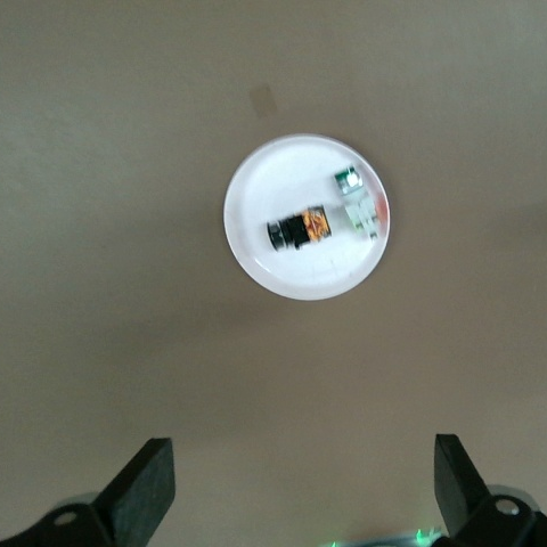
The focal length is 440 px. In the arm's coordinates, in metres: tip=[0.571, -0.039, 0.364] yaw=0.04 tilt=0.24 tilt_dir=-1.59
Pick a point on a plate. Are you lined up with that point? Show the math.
Plate: pixel (284, 179)
Spot straight below the gripper: (329, 232)
Offset right in the picture ≈ -0.050 m
Offset up in the picture ≈ 0.057 m
Picture right, in the arm's axes = (cos(yaw), sin(yaw)) = (cos(0.04), sin(0.04)) = (0.999, 0.040)
Picture up, in the arm's axes = (-sin(yaw), cos(yaw)) = (-0.040, 0.999)
Move = offset right * picture right + offset up * picture up = -0.050 * (0.999, 0.040) + 0.057 * (-0.040, 0.999) = (-0.052, 0.055) m
Goal = tip + move = (0.571, -0.039) + (-0.052, 0.055) = (0.519, 0.016) m
Length of the move = sqrt((-0.052)^2 + 0.055^2) = 0.076 m
Lined up (within 0.02 m)? 0.076 >= 0.02, so no
